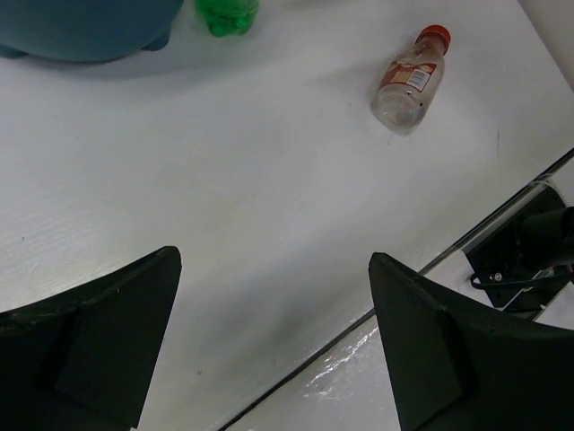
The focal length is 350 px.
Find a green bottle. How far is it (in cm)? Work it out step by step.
Position in the image: (228, 17)
Endpoints: (204, 18), (254, 18)
Size in the image = 254 - 204 = 50 px
True size ≈ 4.9 cm
Depth = focal length · true size / size in the image = 350 · 4.9 / 50 = 34.3 cm
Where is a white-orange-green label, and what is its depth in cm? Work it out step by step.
Position in the image: (415, 75)
Endpoints: (386, 74), (430, 77)
Size in the image = √((430 - 386)² + (77 - 74)²) = 44 px
True size ≈ 4.7 cm
Depth = focal length · true size / size in the image = 350 · 4.7 / 44 = 37.4 cm
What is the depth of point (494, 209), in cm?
43.9
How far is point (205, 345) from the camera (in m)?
0.284
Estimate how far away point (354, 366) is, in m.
0.321
